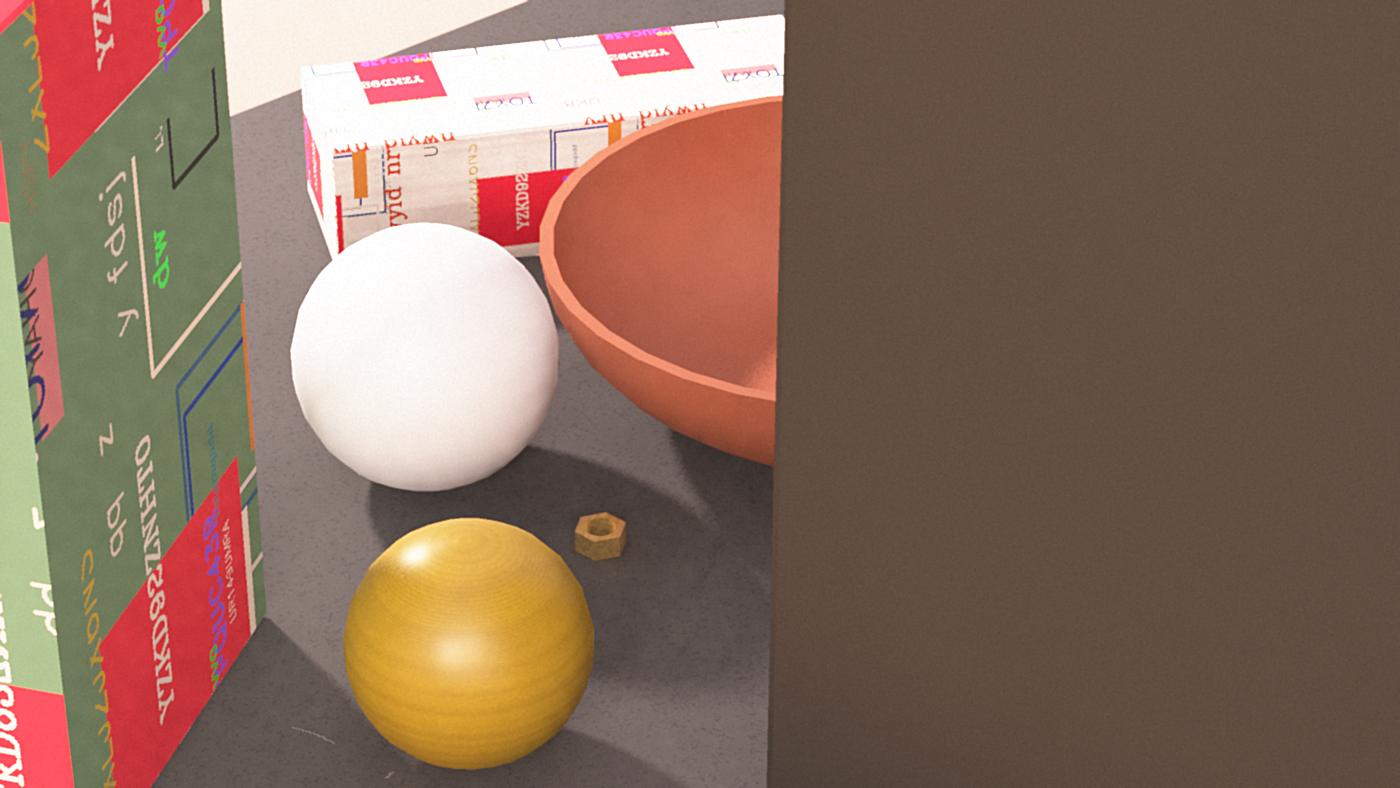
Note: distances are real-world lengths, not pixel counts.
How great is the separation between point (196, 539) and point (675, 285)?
0.174 m

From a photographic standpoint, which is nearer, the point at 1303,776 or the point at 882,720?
the point at 1303,776

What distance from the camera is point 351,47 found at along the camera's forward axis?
1.591m

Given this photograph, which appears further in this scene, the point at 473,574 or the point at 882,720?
the point at 473,574

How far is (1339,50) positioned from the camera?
41.1 cm

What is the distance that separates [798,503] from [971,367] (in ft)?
0.159

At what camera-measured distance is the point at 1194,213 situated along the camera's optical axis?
43.7cm

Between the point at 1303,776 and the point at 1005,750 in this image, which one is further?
the point at 1005,750

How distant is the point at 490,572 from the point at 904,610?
13.7cm

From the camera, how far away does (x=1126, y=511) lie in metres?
0.467

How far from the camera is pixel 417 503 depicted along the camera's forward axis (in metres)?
0.726

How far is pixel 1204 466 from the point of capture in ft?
1.487

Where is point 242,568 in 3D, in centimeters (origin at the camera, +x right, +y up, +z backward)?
(-9.1, -3.5, -67.3)

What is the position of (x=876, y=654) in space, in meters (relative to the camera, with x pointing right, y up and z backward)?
(0.027, -0.039, -0.515)

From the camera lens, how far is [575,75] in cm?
82.2

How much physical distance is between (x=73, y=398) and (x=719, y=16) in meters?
0.383

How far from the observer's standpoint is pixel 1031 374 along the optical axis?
1.538ft

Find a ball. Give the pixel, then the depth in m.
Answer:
(468,643), 0.620 m
